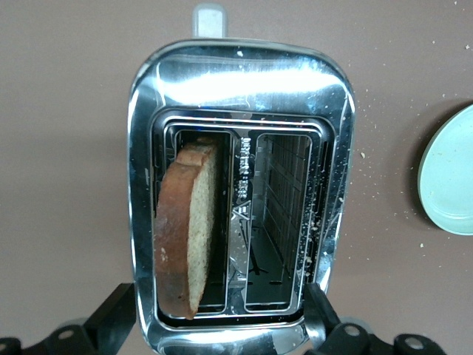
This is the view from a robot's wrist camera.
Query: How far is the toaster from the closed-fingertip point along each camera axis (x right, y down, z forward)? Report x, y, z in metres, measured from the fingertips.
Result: [0.033, -0.110, 0.010]
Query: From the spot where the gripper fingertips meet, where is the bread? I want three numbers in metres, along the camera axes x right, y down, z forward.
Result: [-0.018, -0.041, -0.015]
